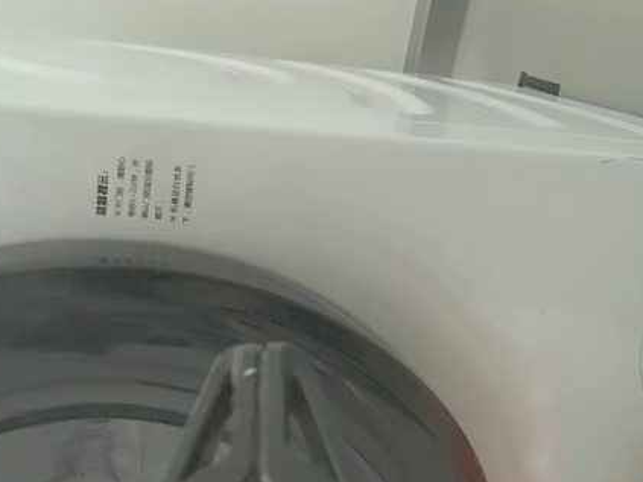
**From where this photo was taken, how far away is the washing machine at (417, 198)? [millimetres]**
412

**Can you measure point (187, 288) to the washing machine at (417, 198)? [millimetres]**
134

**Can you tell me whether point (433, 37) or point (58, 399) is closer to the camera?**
point (58, 399)

